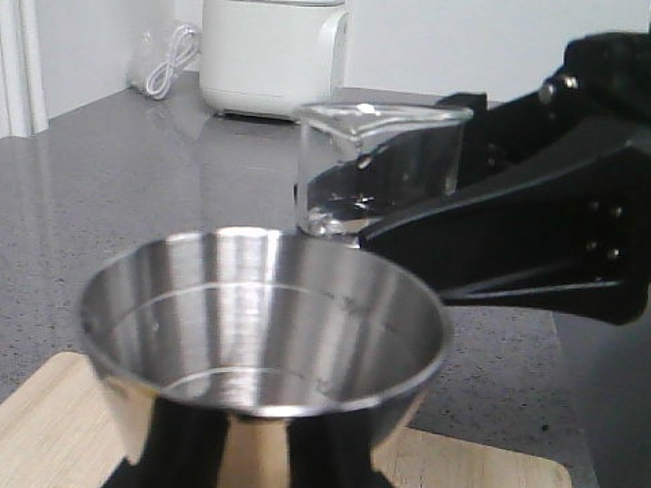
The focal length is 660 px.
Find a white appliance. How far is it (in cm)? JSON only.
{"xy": [271, 53], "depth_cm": 92.9}
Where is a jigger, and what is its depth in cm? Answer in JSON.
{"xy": [260, 356], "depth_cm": 10.8}
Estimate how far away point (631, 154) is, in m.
0.157
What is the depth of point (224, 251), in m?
0.101
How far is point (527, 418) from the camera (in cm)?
38.1
